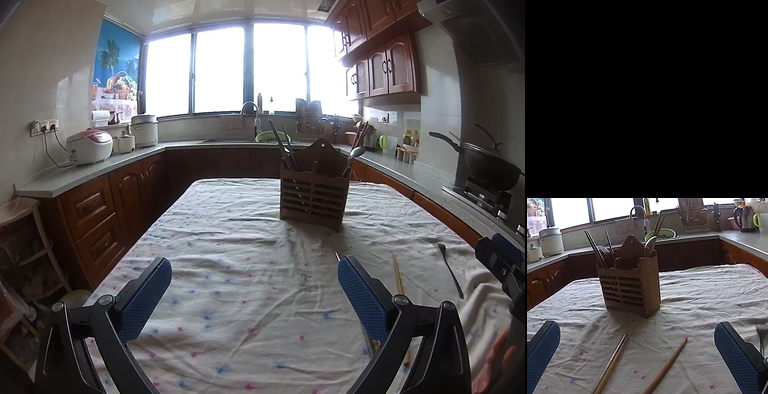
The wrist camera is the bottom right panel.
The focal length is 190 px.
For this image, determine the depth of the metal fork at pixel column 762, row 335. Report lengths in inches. 10.7
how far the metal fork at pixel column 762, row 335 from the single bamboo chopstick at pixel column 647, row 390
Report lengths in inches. 8.1
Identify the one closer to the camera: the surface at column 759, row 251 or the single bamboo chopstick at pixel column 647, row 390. single bamboo chopstick at pixel column 647, row 390
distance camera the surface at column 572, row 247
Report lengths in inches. 88.7
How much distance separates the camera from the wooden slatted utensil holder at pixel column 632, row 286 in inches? 16.5
